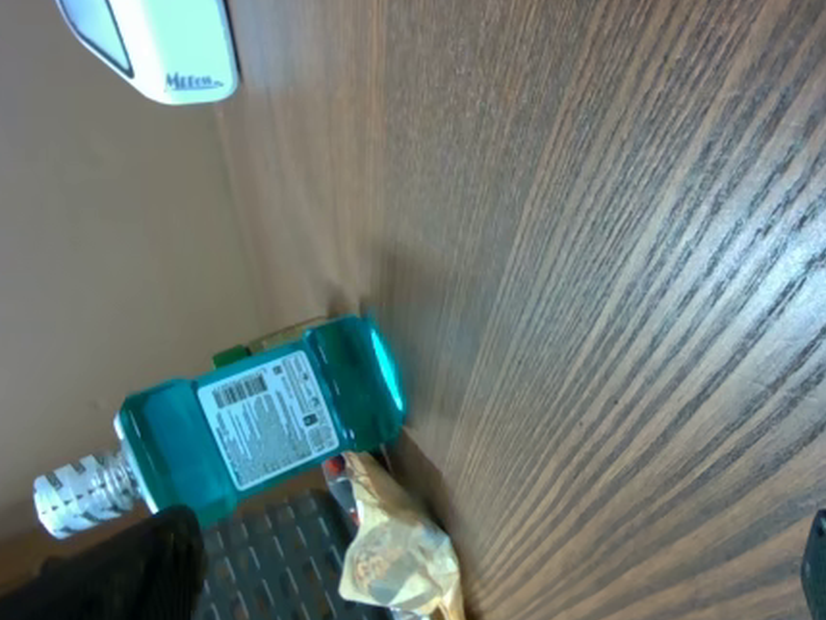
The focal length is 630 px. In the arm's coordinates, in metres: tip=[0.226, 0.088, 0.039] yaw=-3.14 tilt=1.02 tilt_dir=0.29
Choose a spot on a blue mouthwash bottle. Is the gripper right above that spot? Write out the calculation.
Blue mouthwash bottle: at (222, 432)
Spot straight below the gripper: (741, 401)
Gap right in the image: about -0.205 m
Gap up in the image: about -0.157 m
Image right, in the arm's axes = (cos(yaw), sin(yaw)) = (cos(-3.14), sin(-3.14)) = (-1.000, -0.002)
Image up, in the arm's axes = (-sin(yaw), cos(yaw)) = (0.002, -1.000)
Move = gap right * image right + gap up * image up = -0.205 * (-1.000, -0.002) + (-0.157) * (0.002, -1.000) = (0.205, 0.157) m
Target = tip + move = (0.226, 0.088) + (0.205, 0.157) = (0.431, 0.245) m
Distance to move = sqrt(0.205^2 + 0.157^2) = 0.258 m
Lined up (within 0.02 m)? 0.258 >= 0.02, so no
